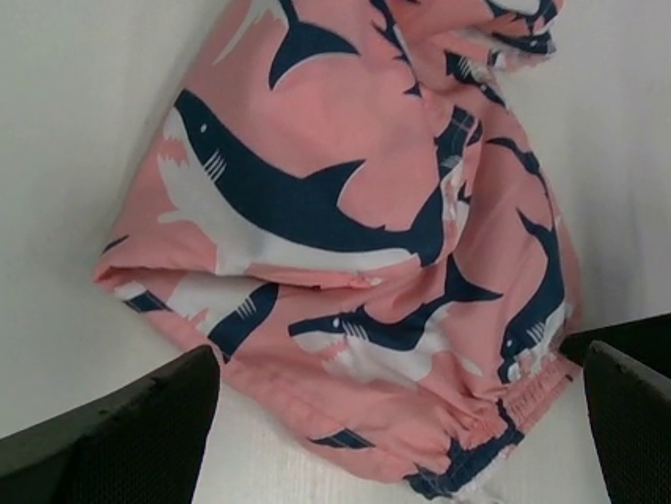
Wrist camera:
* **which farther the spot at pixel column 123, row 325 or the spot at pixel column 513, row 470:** The spot at pixel column 513, row 470
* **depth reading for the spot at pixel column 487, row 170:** 0.383m
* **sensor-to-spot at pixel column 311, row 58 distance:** 0.306m
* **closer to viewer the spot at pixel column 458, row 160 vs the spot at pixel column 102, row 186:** The spot at pixel column 102, row 186
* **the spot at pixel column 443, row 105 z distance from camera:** 0.377m
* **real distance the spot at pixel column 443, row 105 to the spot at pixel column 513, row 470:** 0.234m
